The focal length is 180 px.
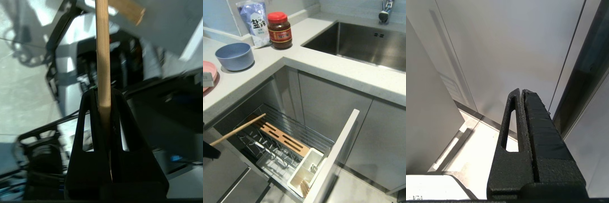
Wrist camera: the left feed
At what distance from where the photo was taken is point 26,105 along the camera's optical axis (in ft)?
3.546

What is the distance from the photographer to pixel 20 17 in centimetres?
81.9

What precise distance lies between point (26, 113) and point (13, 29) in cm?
50.1

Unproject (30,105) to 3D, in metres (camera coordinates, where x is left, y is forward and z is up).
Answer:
(0.440, 1.089, -0.024)

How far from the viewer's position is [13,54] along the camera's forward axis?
35.15 inches

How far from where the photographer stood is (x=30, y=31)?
864 mm

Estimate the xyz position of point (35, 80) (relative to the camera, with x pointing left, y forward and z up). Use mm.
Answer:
(376, 1013, 118)

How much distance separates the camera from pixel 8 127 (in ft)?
3.694

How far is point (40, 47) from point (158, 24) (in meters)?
0.761

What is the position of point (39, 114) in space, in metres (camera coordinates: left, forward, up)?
(0.405, 1.149, -0.082)

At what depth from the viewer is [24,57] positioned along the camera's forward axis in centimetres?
91.9

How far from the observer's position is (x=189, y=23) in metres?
0.243

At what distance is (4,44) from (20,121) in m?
0.488

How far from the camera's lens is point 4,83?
95.6 cm

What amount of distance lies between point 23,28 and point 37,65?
0.193m

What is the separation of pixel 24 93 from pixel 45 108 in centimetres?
17.2

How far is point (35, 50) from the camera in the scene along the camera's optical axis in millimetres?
919
